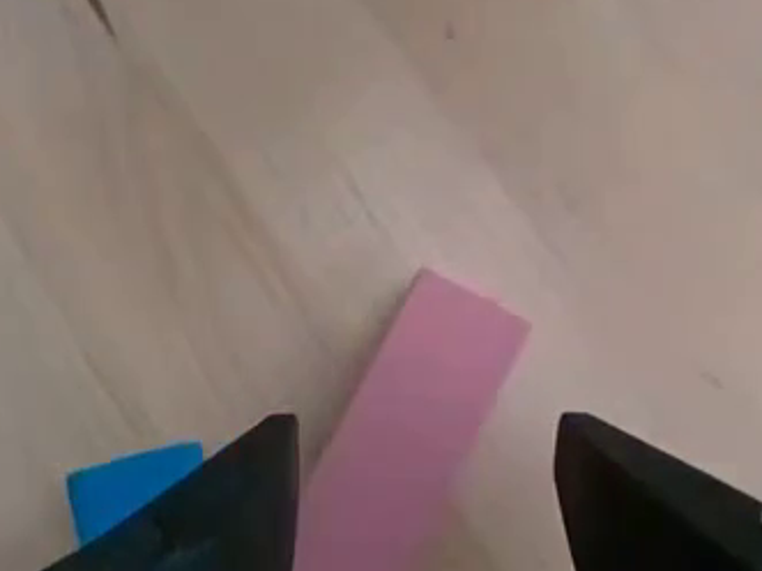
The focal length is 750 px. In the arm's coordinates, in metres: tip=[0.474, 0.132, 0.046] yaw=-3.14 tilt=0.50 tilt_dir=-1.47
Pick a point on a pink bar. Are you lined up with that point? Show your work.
Pink bar: at (404, 459)
Going straight down, the gripper lands at: (430, 446)
Offset right in the picture ≈ -0.005 m
Offset up in the picture ≈ -0.002 m
Picture right, in the arm's axes = (cos(yaw), sin(yaw)) = (cos(-3.14), sin(-3.14)) = (-1.000, -0.002)
Picture up, in the arm's axes = (-sin(yaw), cos(yaw)) = (0.002, -1.000)
Move = offset right · picture right + offset up · picture up = -0.005 · (-1.000, -0.002) + (-0.002) · (0.002, -1.000) = (0.005, 0.002) m
Target = tip + move = (0.474, 0.132) + (0.005, 0.002) = (0.479, 0.134) m
Length of the move = √(0.005² + 0.002²) = 0.005 m
Lined up (within 0.02 m)? 0.005 < 0.02, so yes
